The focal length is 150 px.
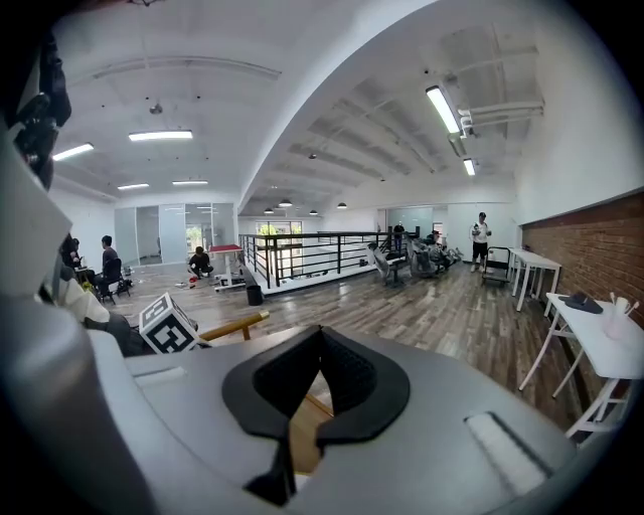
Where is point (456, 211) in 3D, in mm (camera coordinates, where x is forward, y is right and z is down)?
(4018, 4465, -1330)

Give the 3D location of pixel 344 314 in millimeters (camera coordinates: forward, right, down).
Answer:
(1879, 290, 815)

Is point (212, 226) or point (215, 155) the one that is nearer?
point (215, 155)

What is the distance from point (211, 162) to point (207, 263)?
356.7 centimetres

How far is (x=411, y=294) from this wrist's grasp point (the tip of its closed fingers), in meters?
2.784

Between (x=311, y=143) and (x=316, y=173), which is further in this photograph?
(x=316, y=173)

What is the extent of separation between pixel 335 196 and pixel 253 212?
3371 millimetres

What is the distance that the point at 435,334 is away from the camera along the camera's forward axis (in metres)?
1.292

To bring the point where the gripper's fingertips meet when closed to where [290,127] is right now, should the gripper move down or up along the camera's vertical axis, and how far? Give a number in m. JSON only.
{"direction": "up", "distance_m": 1.296}

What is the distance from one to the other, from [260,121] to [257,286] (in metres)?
2.990

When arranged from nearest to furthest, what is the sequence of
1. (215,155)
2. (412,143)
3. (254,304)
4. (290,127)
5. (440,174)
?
(290,127), (254,304), (412,143), (215,155), (440,174)

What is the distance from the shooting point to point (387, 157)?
14.391 feet

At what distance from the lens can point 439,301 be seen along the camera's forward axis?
6.501ft

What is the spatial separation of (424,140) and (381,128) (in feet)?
4.596

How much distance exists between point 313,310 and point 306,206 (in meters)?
4.619

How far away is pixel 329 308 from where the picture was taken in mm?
2047

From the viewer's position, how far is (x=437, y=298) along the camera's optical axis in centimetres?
207.8

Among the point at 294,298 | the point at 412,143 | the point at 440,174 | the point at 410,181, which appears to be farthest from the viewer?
the point at 410,181

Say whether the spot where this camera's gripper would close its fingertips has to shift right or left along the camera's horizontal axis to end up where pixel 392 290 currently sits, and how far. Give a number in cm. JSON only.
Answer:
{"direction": "right", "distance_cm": 128.0}

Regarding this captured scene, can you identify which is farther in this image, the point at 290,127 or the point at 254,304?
the point at 254,304

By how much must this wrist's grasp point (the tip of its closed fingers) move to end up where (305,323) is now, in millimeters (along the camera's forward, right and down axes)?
(1582, -192, 794)

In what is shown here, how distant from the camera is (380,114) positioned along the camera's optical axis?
7.460 ft

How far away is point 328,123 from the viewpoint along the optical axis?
2758 mm

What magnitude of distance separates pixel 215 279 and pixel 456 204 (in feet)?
24.199

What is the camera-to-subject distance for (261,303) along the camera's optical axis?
2134mm

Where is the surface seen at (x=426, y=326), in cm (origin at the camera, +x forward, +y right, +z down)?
(145.7, 120.1, 86.7)

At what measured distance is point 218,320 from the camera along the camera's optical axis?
162.2 cm
